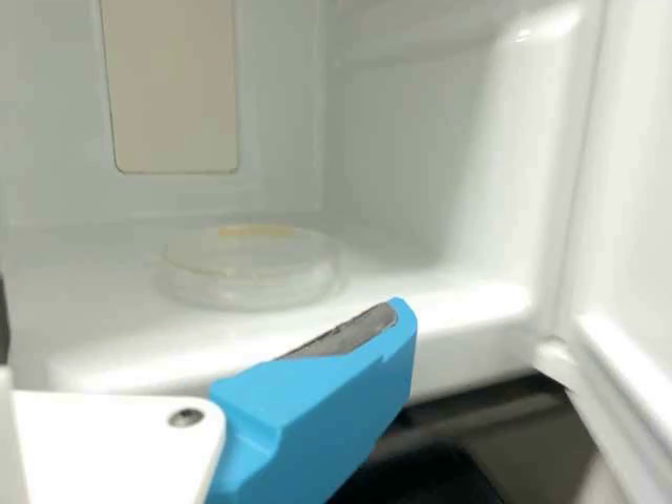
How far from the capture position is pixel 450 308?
0.777 feet

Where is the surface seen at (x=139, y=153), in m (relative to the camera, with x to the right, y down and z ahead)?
(-0.169, -0.084, 0.409)

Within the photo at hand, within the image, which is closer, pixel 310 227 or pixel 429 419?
pixel 429 419

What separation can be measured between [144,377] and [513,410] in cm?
16.8

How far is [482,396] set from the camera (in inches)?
9.19

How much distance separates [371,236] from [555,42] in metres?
0.19

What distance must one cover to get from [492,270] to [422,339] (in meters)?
0.07

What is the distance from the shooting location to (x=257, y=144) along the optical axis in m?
0.44

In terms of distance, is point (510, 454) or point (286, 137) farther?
point (286, 137)

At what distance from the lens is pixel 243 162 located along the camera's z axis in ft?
1.45

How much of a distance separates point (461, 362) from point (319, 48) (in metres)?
0.32

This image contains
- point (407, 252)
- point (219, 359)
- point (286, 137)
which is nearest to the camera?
point (219, 359)

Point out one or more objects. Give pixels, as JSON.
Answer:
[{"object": "yellowish strip", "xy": [254, 230]}]

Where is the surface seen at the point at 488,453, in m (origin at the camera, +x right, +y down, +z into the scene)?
(0.072, 0.095, 0.225)

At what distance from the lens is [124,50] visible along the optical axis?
1.247ft

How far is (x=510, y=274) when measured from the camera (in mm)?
241

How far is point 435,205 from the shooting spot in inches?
11.70

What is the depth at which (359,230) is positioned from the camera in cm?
39.0
